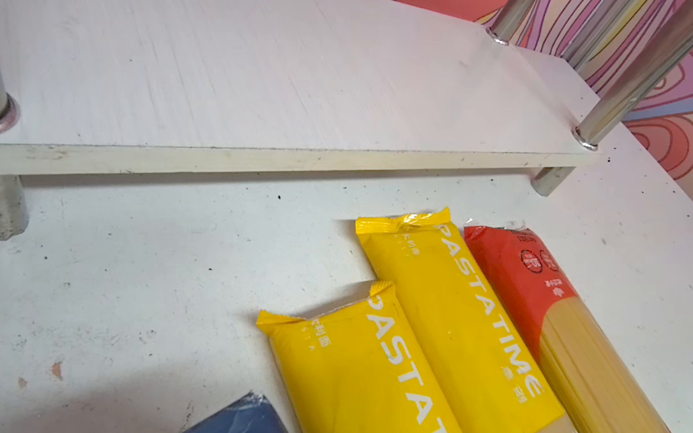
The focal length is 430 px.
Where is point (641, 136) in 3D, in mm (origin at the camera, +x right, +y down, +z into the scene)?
(534, -132, 765)

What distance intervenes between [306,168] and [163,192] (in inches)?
3.58

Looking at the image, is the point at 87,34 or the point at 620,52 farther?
the point at 620,52

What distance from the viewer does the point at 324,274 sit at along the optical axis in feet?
0.914

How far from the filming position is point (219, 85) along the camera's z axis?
249mm

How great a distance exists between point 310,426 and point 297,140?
0.142 m

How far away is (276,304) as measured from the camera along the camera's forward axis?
252 millimetres

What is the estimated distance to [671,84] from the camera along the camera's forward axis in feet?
2.381

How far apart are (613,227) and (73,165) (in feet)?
1.684

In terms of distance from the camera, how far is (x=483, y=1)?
703mm

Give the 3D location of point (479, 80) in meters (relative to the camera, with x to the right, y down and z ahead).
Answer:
(0.125, -0.117, 0.406)

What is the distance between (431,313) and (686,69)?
0.732m

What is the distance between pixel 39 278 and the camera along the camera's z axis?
0.692 feet

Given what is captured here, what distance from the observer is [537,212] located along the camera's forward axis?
0.435 m

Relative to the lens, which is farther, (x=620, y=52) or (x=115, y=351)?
(x=620, y=52)

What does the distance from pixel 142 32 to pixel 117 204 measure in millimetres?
91

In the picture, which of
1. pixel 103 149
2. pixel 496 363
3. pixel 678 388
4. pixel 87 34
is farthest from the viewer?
pixel 678 388

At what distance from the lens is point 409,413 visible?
20.7 centimetres

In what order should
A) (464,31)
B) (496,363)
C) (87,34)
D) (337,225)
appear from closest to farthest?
(87,34) → (496,363) → (337,225) → (464,31)

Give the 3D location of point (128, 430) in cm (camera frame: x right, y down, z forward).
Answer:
(-9.5, 8.8, 18.5)

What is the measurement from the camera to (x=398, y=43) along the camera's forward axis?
38.0 cm

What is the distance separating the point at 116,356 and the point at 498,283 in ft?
0.819
